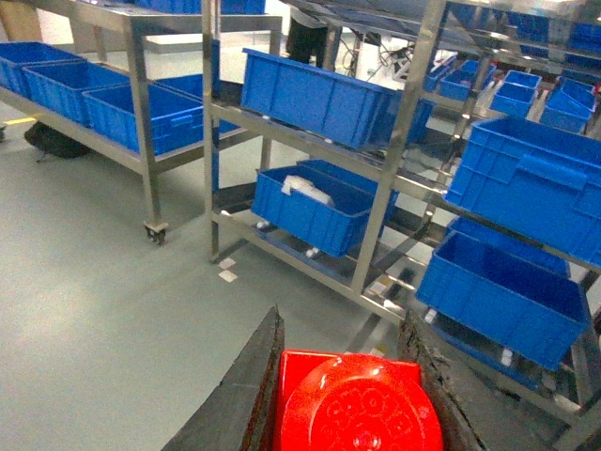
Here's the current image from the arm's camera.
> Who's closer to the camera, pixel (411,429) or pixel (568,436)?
pixel (411,429)
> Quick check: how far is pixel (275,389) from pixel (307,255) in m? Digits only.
1.23
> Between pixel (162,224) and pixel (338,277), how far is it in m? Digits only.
0.85
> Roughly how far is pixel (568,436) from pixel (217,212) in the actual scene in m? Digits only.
1.27
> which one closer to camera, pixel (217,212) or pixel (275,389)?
pixel (275,389)
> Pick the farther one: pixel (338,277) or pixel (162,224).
pixel (162,224)
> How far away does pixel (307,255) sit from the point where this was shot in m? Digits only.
1.32
